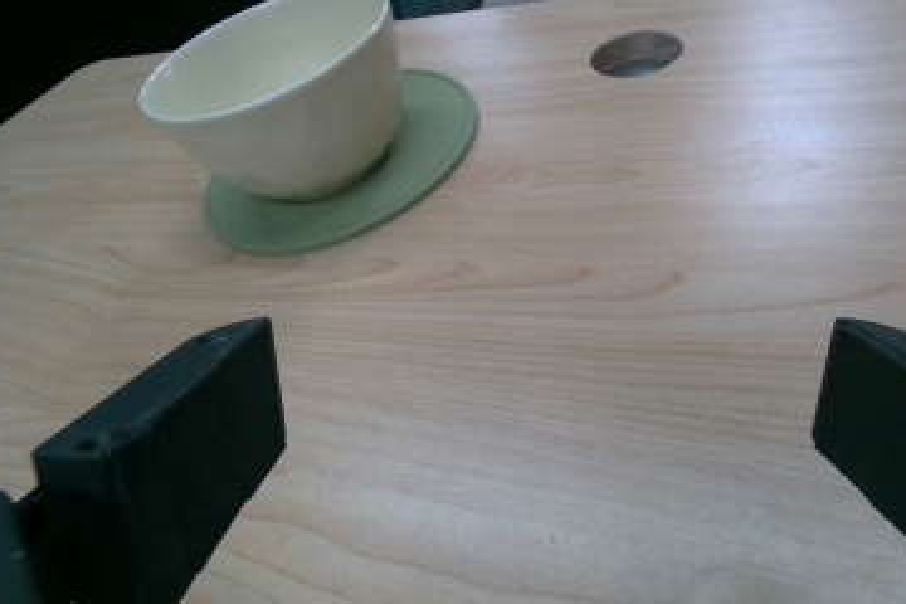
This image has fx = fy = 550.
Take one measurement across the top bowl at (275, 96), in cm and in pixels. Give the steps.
Physical size ≈ 11.4 cm
Opposite edges: (139, 100), (401, 100)
Size in pixels = 401 - 139 = 262 px
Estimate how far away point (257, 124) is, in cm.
21.4
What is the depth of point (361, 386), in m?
0.20
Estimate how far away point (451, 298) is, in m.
0.21
